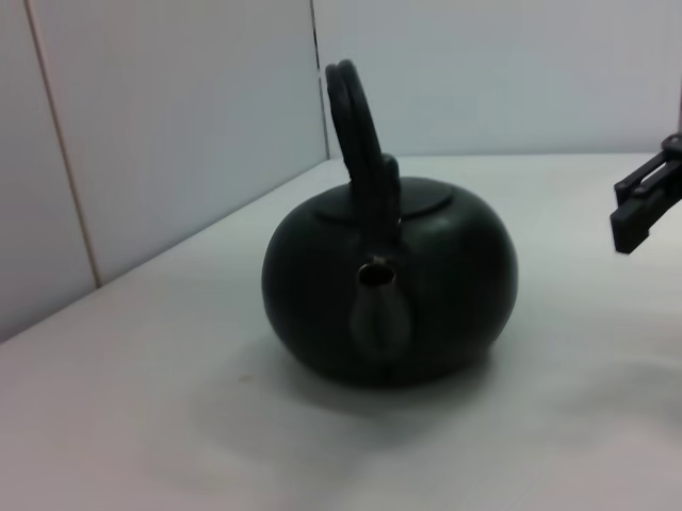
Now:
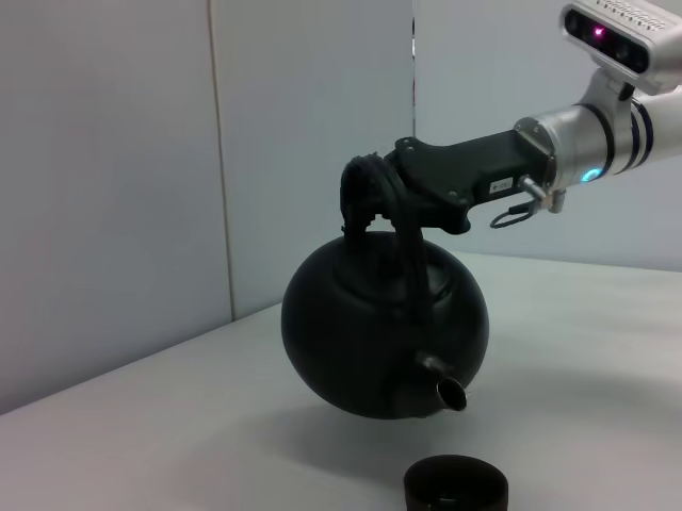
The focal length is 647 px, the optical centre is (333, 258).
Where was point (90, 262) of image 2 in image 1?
out of view
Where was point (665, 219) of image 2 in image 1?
[622, 92]
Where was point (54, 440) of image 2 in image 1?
out of view
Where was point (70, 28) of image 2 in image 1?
out of view
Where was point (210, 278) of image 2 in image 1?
[51, 233]
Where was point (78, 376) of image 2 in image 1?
out of view
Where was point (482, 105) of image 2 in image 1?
out of view
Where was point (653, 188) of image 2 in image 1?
[608, 55]
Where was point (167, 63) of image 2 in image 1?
out of view
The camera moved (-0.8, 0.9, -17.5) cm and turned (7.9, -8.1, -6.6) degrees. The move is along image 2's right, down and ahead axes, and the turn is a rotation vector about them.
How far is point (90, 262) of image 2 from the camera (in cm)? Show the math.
Match in image 1: out of view, so can't triangulate
Depth ≈ 55.0 cm
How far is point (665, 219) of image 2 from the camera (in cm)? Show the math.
Match in image 1: (622, 92)
Lens distortion: small
Corrected for the turn = (622, 92) rotated by (-7.9, 8.1, 6.6) degrees = (745, 216)
Shift in x = 745 − 665 = 80 px
Pixels from centre = 745 − 333 = 412 px
Depth = (focal length × move right − pixels from centre × move ahead) ÷ shift = (647 × (-0.8) − 412 × (-17.5)) ÷ 80 = (-517.6 − (-7210)) ÷ 80 = 6692.4 ÷ 80 = 83.7 cm
